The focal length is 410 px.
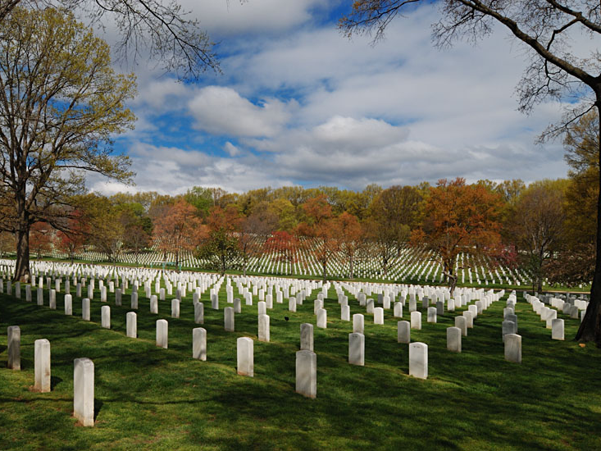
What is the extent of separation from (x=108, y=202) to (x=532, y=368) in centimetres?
2204

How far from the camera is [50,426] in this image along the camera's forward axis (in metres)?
4.81

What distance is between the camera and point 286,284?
24625mm

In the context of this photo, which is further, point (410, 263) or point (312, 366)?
point (410, 263)

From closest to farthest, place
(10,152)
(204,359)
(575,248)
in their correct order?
(204,359)
(10,152)
(575,248)

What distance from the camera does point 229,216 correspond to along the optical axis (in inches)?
2875

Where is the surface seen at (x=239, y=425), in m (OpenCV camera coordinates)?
(-0.76, 2.48, 5.10)

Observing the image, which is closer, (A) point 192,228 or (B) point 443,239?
(B) point 443,239

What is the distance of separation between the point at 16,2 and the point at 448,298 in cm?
1938

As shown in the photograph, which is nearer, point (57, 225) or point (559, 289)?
point (57, 225)

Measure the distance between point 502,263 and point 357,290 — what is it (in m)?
27.8

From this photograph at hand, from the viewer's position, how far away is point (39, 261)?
1747 inches

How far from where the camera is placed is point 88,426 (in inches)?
193

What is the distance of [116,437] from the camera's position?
184 inches

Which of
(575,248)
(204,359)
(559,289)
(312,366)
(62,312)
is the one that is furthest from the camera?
(559,289)

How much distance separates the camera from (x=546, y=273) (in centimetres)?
2668

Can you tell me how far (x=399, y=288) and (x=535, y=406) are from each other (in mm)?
17282

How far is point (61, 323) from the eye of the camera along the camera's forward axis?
11.1m

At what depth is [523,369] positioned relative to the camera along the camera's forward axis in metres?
8.41

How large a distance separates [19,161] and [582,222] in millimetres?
32365

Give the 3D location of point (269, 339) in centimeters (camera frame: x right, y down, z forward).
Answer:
(-78, 281, 1025)

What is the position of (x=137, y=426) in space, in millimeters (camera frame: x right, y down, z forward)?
(-1991, 2455, 4989)

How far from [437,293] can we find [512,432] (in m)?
16.8
